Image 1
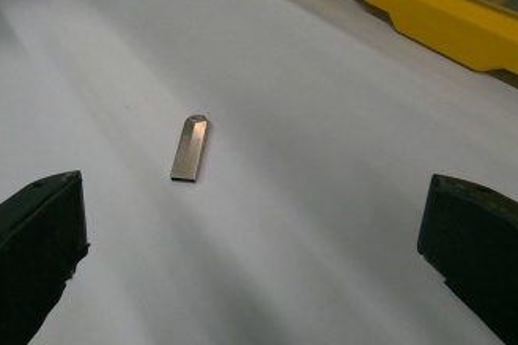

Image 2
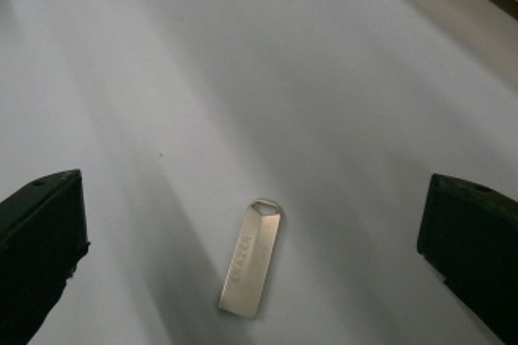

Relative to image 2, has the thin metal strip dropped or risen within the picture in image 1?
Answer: Risen.
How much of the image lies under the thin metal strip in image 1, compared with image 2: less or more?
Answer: More.
